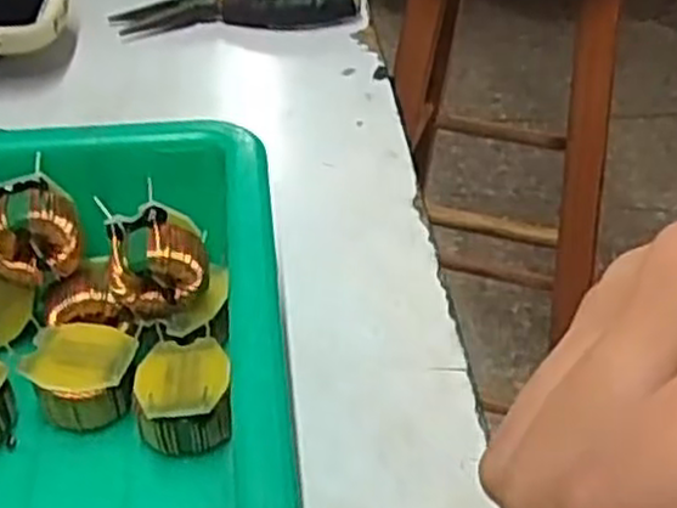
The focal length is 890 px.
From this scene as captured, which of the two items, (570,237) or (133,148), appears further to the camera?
(570,237)

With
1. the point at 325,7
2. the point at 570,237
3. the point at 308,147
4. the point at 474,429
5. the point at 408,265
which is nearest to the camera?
the point at 474,429

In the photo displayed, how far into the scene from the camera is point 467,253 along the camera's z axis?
1.22m

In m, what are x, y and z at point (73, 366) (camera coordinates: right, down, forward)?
(-0.074, 0.031, 0.247)

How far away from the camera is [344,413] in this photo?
263 millimetres

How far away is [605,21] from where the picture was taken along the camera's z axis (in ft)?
2.61

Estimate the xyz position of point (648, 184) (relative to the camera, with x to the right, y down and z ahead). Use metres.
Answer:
(0.596, -0.134, 1.722)

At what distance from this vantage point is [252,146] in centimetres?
26.5

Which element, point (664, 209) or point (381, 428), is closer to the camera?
point (381, 428)

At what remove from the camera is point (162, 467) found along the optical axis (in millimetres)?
242

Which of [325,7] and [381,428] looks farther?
[325,7]

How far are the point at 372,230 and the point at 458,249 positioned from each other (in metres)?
0.91

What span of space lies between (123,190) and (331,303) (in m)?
0.08

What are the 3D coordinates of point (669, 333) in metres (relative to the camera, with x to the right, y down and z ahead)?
(0.051, 0.012, 0.139)

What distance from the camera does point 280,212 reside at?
0.34 meters

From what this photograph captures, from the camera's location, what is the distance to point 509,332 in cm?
135.3

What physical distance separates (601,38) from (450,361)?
0.61 metres

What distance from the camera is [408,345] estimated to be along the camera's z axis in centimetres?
28.4

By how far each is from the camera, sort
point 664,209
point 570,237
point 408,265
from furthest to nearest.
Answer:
point 664,209
point 570,237
point 408,265

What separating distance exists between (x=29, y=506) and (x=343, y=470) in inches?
3.31

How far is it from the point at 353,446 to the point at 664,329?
130 millimetres

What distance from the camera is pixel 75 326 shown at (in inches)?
10.20
